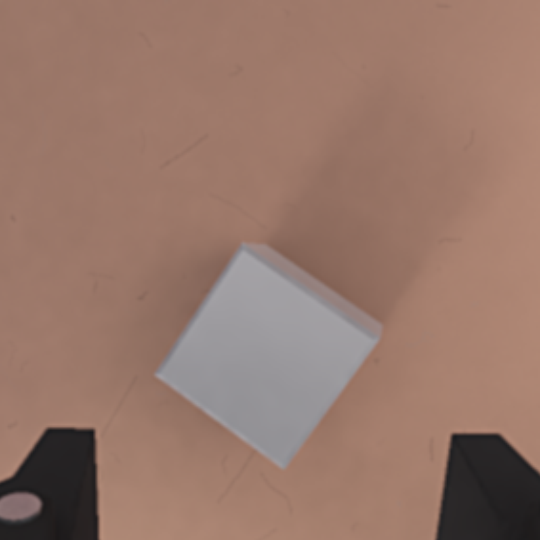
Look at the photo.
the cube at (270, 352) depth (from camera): 176 millimetres
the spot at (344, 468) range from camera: 209 millimetres
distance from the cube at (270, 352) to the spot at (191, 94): 76 millimetres
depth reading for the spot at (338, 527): 210 millimetres
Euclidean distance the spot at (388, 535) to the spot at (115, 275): 97 millimetres
